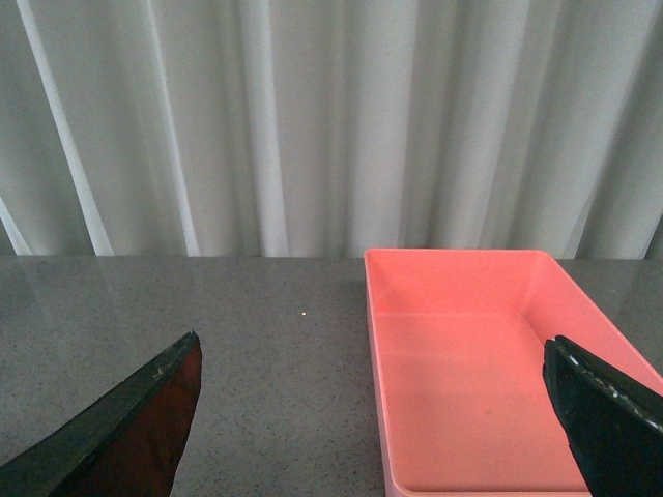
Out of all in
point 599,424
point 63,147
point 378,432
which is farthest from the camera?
point 63,147

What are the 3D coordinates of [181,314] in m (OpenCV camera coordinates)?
(-0.215, 0.087, 0.588)

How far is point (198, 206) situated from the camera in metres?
0.683

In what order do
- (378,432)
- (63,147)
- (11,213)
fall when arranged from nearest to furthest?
1. (378,432)
2. (63,147)
3. (11,213)

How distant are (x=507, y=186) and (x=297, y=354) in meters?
0.448

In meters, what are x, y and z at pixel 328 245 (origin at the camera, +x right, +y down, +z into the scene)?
(-0.006, -0.014, 0.762)

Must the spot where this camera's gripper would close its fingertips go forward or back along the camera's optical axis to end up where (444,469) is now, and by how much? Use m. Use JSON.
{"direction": "forward", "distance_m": 0.280}

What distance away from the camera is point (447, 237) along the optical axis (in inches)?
28.77

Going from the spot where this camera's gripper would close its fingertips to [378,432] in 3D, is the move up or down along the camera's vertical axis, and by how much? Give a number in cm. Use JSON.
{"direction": "down", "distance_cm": 15.9}

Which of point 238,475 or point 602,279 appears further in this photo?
point 602,279

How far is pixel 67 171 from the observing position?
0.679 meters

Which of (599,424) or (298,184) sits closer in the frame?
(599,424)

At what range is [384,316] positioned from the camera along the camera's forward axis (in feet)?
1.901

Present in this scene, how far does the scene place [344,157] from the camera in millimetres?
674

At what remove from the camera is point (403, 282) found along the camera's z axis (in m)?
0.563

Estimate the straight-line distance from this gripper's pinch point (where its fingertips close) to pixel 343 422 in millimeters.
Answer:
361

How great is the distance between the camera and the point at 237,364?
1.641ft

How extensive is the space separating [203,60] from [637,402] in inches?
25.14

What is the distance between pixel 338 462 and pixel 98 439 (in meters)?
0.367

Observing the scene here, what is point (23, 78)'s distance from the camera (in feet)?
1.980

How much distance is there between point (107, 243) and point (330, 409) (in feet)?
1.681

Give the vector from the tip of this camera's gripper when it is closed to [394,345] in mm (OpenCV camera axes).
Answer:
(71, 95, 428)

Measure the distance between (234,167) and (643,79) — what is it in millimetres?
628

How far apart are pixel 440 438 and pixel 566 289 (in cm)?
23.6

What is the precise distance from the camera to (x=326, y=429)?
16.57 inches

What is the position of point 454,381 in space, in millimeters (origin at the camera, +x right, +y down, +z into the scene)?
(140, 148, 474)

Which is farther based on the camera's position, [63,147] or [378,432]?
[63,147]
